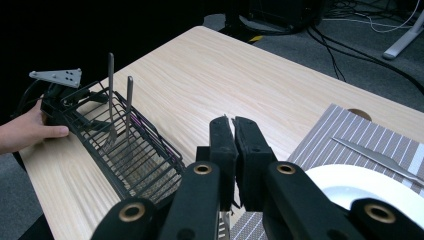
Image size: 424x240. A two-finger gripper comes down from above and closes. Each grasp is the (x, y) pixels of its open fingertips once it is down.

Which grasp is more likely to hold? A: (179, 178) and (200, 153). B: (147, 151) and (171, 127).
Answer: B

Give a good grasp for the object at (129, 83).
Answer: [[154, 148], [164, 128]]

